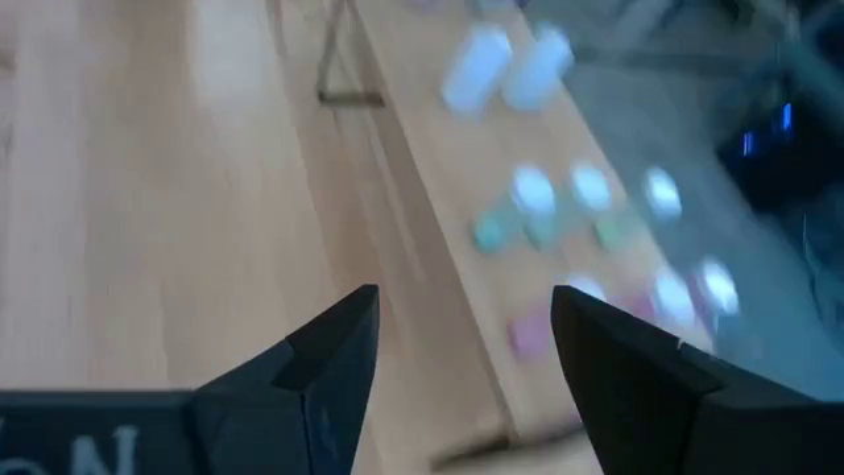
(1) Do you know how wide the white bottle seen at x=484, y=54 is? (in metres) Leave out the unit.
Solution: 0.035
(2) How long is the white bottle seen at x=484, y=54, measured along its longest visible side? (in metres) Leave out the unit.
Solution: 0.069
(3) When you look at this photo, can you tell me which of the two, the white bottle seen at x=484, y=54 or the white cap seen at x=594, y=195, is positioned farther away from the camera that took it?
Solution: white bottle
